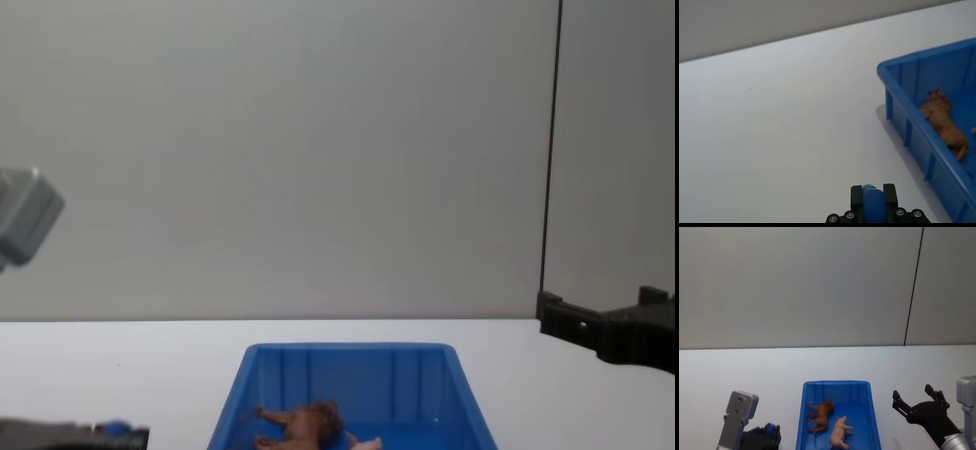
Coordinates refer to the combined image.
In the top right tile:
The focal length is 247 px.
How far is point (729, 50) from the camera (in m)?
0.458
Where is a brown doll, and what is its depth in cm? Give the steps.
Position in the image: (943, 124)
Edges: (927, 96), (967, 149)
Size in pixels = √((967 - 927)² + (149 - 96)²) = 66 px
True size ≈ 7.3 cm
Depth = focal length · true size / size in pixels = 247 · 7.3 / 66 = 27.3 cm
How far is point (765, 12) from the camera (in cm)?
43.9
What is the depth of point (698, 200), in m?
0.238
